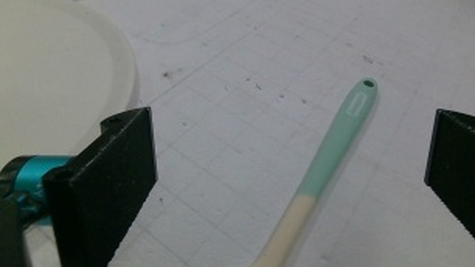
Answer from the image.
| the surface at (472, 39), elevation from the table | 0.0 centimeters. |
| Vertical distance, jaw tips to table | 5.9 centimeters. |
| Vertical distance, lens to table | 14.3 centimeters. |
